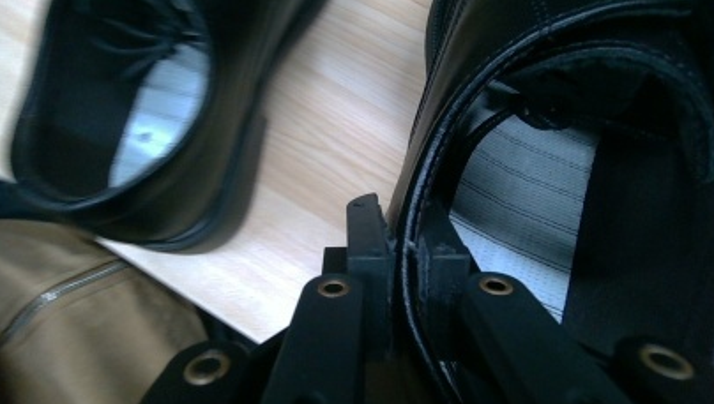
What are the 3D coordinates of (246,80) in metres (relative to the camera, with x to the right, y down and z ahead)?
(-0.051, -0.056, 0.175)

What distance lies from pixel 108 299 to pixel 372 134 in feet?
0.691

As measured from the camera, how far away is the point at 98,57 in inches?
7.12

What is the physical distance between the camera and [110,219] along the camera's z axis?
0.145 metres

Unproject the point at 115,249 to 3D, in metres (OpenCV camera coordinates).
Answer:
(-0.149, 0.029, 0.237)

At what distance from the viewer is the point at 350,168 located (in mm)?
229

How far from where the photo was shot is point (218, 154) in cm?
17.5

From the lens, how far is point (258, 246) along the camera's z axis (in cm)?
23.0

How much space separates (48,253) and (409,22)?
0.937 feet

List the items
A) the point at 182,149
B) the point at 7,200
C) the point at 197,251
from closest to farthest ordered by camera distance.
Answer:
1. the point at 182,149
2. the point at 197,251
3. the point at 7,200

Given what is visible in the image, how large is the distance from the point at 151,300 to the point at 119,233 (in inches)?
5.58

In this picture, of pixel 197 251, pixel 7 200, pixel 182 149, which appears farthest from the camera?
pixel 7 200

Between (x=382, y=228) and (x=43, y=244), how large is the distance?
0.289m

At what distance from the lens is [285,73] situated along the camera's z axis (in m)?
0.238

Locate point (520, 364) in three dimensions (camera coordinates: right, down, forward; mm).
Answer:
(22, 22, 53)

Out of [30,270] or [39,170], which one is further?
[30,270]

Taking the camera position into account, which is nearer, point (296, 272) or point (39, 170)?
point (39, 170)

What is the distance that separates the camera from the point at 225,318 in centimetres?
22.8

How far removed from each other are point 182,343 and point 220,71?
20.9cm

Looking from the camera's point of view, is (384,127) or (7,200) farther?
(7,200)

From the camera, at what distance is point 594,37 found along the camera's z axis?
0.079 m

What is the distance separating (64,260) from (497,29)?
306 mm

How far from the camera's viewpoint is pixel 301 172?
9.11 inches
